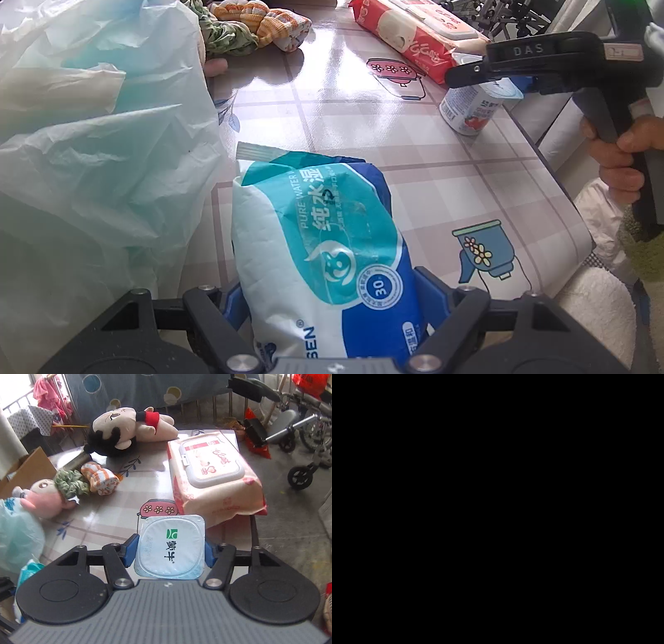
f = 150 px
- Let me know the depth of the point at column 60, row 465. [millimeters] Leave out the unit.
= 454
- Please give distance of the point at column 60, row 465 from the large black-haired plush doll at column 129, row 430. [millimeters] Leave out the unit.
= 336
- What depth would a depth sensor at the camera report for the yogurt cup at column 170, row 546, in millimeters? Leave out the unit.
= 112
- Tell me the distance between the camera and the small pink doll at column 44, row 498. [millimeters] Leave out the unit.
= 232
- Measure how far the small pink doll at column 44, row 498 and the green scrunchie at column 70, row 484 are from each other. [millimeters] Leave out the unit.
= 66
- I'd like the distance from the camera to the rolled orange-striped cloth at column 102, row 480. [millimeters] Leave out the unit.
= 265
